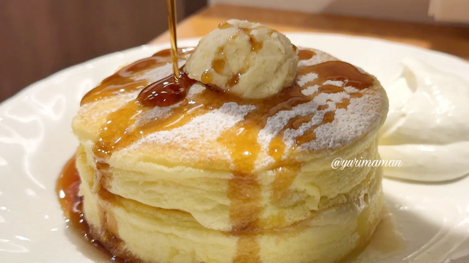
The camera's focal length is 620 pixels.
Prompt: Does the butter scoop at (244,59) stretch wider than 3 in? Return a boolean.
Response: False

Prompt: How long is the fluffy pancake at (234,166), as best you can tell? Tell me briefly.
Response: 4.5 in, roughly.

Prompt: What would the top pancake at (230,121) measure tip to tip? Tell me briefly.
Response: Looks like 4.7 in.

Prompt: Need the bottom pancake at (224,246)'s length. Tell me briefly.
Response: around 4.3 in

